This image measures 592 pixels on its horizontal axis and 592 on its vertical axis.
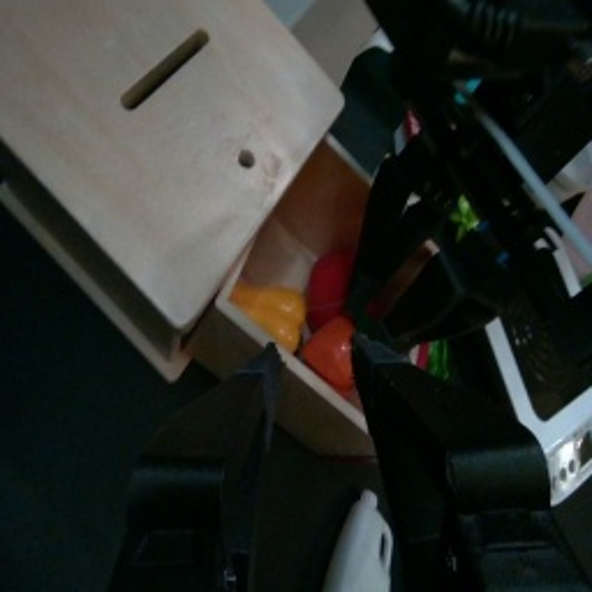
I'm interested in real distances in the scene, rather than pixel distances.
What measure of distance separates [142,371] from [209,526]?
16.5 cm

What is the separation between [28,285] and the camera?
204mm

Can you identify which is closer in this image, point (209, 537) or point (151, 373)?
point (209, 537)

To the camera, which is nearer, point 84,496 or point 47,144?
point 47,144

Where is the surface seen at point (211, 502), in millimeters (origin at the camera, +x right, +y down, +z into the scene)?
(-16, 29, 69)

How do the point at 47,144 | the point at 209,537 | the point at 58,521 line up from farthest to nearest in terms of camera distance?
the point at 58,521, the point at 47,144, the point at 209,537

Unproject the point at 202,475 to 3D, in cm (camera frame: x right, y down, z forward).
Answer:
(-1.9, 2.6, 7.1)

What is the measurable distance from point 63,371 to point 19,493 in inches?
1.93

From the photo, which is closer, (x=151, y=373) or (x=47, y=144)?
(x=47, y=144)

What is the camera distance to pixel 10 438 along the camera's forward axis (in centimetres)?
18.6

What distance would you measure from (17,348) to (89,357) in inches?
1.39

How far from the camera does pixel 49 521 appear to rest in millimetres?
185

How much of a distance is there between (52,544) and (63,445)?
37 millimetres

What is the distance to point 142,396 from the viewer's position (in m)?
0.213

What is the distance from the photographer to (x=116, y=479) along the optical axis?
0.654 ft

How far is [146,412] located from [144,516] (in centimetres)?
15.6

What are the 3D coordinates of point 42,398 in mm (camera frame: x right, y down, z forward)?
(-138, 41, 195)

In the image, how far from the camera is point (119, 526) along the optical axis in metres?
0.195

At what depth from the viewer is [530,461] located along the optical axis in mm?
71

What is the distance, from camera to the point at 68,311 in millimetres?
208

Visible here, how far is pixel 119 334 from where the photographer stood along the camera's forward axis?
0.215 m

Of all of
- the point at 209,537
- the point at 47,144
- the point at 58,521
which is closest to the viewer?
the point at 209,537

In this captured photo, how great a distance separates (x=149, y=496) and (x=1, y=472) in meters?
0.170
